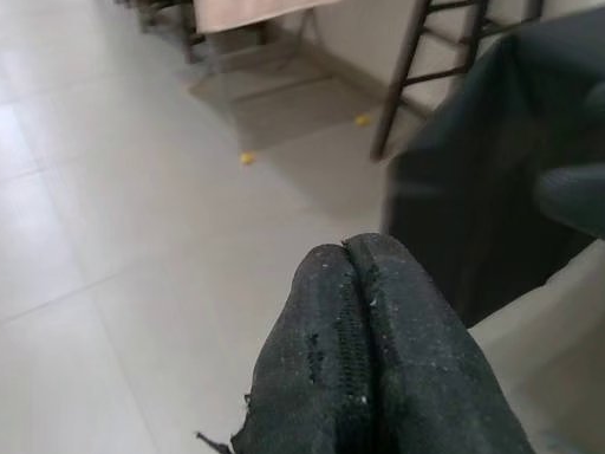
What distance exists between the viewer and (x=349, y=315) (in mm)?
70

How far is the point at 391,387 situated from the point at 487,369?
0.015 metres

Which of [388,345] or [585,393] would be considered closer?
[388,345]

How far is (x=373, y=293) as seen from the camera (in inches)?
2.90

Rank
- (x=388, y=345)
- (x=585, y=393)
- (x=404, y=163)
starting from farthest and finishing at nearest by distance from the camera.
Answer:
(x=585, y=393) > (x=404, y=163) > (x=388, y=345)

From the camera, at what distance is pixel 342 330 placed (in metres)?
0.068

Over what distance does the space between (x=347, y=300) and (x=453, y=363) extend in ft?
0.058

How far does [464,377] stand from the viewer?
61mm

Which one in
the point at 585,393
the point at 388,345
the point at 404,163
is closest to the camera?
the point at 388,345

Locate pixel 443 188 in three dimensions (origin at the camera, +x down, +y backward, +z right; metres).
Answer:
(-0.038, -0.476, 0.142)

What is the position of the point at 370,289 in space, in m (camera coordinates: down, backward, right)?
(0.010, -0.075, 0.011)

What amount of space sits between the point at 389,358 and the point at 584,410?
98.3cm

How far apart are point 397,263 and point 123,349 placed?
0.990 meters

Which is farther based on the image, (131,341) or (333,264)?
(131,341)

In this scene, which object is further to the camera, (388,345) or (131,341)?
(131,341)

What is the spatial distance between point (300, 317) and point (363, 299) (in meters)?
0.011

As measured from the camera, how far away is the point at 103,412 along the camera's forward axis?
882 millimetres

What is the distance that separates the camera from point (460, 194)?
0.487 m

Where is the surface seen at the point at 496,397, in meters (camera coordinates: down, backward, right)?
(0.022, -0.062, 0.025)

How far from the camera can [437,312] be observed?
7.1 centimetres

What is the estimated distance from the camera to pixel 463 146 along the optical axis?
444 mm

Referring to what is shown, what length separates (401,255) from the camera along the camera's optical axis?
0.084 m
